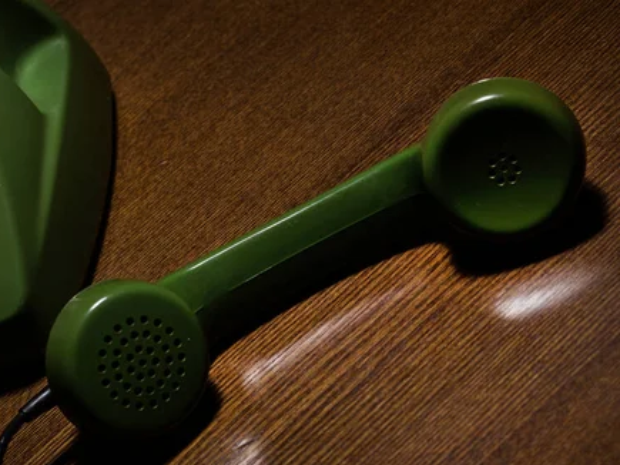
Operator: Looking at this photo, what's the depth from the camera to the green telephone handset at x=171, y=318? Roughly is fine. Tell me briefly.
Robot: 49 cm.
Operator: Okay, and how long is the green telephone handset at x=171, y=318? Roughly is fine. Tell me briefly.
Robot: About 21 cm.
